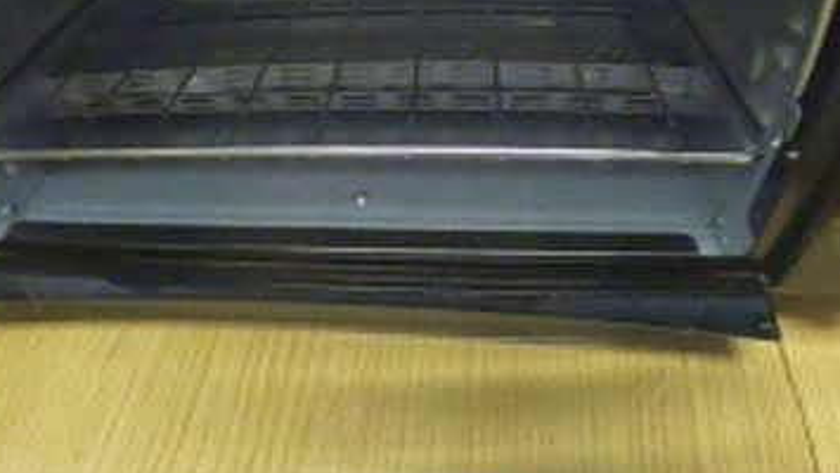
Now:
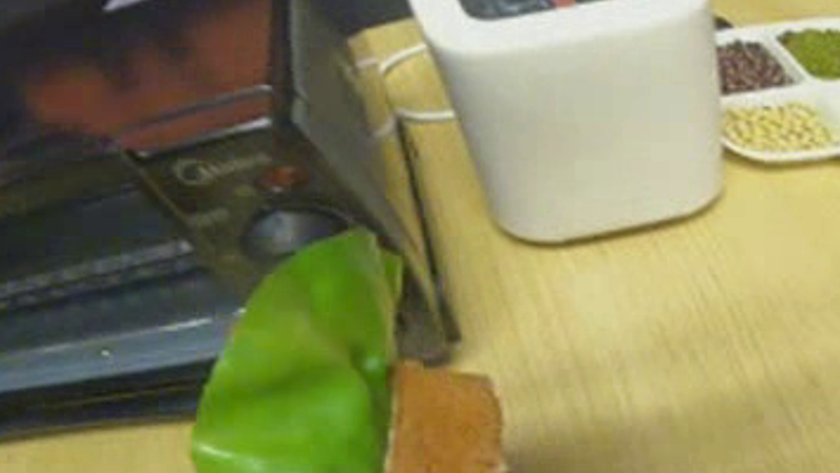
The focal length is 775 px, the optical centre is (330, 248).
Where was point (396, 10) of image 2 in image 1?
out of view
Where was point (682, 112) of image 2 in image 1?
out of view
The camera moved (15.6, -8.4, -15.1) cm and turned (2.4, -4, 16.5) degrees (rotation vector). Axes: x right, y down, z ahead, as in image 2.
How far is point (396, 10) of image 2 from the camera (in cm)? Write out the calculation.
Match in image 1: out of view, so can't triangulate
Depth ≈ 70.5 cm
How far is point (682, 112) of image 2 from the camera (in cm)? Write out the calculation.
Match in image 1: out of view, so can't triangulate
Depth ≈ 30.7 cm
